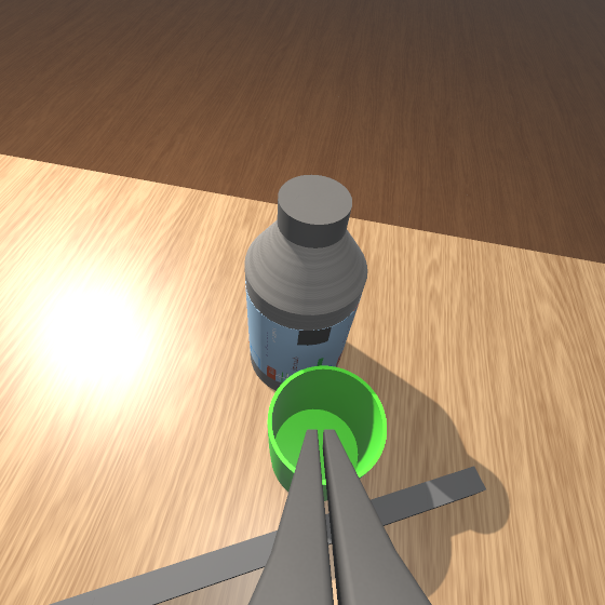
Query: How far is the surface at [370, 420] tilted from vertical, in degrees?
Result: Approx. 2 deg
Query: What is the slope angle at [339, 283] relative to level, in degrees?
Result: Approx. 57 deg
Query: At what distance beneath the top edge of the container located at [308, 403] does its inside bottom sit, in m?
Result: Approx. 0.05 meters
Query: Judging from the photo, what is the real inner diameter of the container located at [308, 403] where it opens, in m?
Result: Approx. 0.05 meters
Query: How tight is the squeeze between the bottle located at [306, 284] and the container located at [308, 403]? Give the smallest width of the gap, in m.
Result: Approx. 0.01 meters
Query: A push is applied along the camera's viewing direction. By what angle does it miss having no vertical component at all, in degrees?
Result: Approx. 54 deg
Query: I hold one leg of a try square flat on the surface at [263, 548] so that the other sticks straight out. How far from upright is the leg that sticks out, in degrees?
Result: Approx. 0 deg
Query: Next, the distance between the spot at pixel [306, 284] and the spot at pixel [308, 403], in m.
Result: Approx. 0.09 meters
